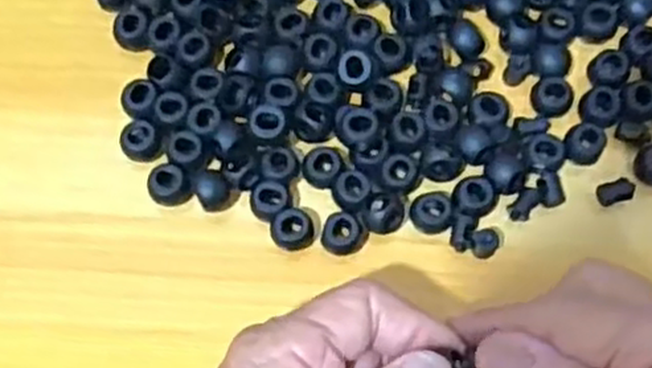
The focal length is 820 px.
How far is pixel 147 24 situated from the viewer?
0.368 meters

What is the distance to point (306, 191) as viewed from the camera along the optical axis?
35.5cm

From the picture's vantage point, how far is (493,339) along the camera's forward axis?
10.43 inches

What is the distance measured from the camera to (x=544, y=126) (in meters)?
0.362

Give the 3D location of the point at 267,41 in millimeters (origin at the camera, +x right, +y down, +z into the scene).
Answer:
(-25, -60, 362)

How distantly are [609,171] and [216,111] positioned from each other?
171 mm

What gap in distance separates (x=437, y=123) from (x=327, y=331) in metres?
0.123

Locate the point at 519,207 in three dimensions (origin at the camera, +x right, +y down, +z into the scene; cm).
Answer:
(8.0, 1.0, 34.3)

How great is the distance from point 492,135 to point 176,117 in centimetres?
13.4

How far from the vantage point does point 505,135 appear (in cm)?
35.3

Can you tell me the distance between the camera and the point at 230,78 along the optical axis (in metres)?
0.357

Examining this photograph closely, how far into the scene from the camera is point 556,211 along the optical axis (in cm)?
35.4

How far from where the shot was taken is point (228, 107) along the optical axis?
35.5cm

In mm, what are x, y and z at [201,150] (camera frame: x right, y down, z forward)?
(-52, -13, 346)

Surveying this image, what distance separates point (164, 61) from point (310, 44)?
0.063 m

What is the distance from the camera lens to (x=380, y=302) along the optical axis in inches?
11.13
